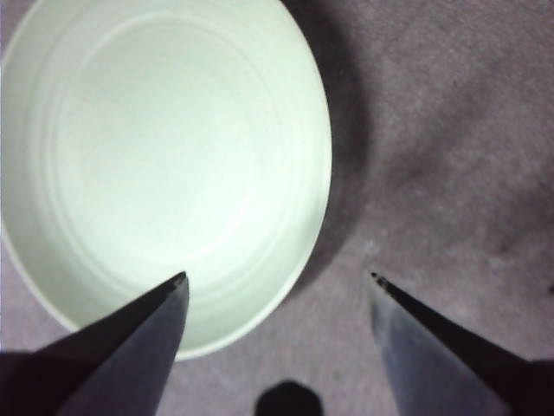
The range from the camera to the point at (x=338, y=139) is 18.2 centimetres.
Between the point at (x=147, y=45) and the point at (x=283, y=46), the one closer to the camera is the point at (x=283, y=46).
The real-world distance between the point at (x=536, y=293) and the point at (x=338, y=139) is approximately 10.5 centimetres.
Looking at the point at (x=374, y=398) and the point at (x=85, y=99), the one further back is the point at (x=85, y=99).
